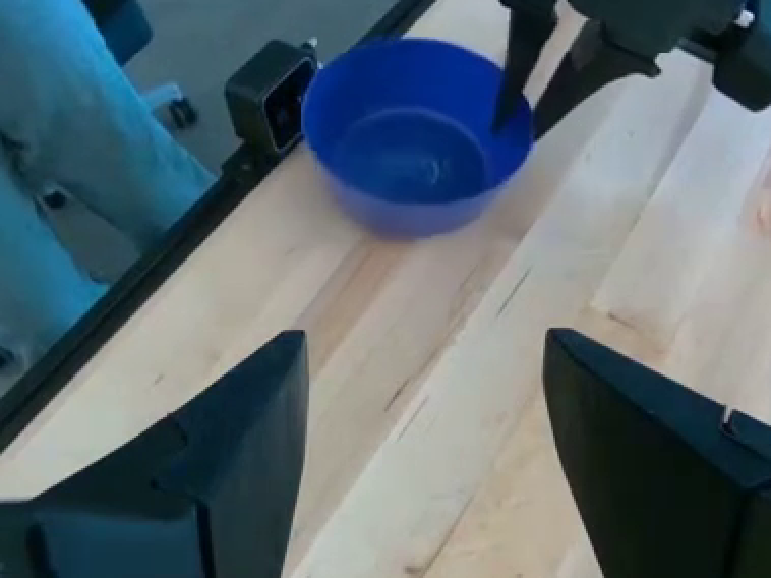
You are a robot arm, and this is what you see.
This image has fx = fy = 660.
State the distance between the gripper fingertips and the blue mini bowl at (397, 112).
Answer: about 30.0 centimeters
